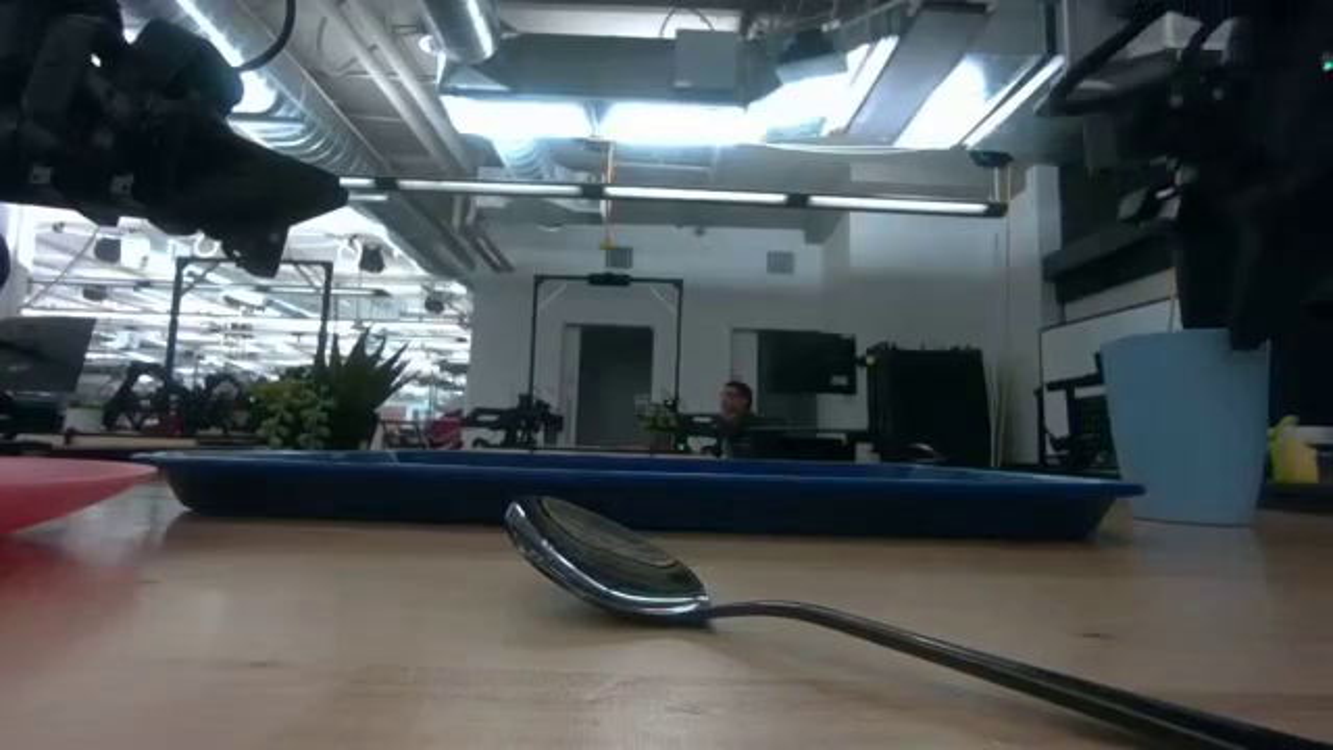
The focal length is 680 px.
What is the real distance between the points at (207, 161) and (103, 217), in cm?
8.3
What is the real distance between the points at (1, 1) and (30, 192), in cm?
10.1
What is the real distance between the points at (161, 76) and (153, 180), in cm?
6.2
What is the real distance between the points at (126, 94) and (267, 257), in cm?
12.6
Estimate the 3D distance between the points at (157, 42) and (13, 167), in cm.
9.9
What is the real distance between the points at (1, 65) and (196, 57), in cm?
9.7
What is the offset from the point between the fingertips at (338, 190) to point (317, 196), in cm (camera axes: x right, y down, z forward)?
-0.8, 0.6, -0.7
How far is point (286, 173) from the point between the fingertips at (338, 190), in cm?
2.7
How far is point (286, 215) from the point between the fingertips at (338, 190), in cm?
3.4
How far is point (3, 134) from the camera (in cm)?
35.6
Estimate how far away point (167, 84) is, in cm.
37.9
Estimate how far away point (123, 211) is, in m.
0.379
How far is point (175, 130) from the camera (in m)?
0.349
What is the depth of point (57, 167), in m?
0.359
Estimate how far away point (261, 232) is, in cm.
40.3
